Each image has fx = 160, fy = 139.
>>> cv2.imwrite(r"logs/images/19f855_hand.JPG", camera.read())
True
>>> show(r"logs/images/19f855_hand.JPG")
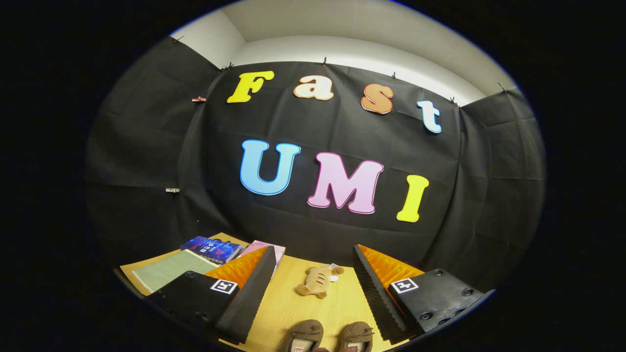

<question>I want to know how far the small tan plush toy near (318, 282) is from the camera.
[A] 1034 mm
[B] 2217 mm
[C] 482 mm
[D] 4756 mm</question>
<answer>[C] 482 mm</answer>
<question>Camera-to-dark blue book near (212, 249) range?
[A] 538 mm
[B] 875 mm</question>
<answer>[A] 538 mm</answer>
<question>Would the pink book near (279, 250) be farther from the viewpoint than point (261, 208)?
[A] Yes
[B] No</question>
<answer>[B] No</answer>
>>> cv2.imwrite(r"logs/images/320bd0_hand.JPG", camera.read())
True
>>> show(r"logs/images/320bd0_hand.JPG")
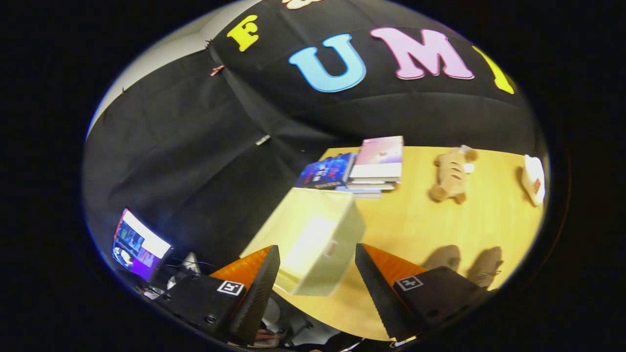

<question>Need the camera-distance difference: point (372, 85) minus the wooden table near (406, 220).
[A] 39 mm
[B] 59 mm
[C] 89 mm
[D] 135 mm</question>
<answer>[D] 135 mm</answer>
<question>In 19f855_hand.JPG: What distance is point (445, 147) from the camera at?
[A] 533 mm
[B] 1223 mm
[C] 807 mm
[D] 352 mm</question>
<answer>[C] 807 mm</answer>
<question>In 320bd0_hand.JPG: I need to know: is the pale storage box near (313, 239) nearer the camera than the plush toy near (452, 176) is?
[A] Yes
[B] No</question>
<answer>[B] No</answer>
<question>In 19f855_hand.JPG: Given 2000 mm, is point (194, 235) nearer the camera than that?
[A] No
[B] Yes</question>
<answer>[B] Yes</answer>
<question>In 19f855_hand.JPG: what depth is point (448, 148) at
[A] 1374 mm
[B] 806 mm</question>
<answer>[B] 806 mm</answer>
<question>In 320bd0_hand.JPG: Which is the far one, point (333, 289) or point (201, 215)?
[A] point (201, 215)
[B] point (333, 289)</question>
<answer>[A] point (201, 215)</answer>
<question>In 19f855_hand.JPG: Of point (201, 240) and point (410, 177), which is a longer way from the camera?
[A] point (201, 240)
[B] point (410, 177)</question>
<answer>[B] point (410, 177)</answer>
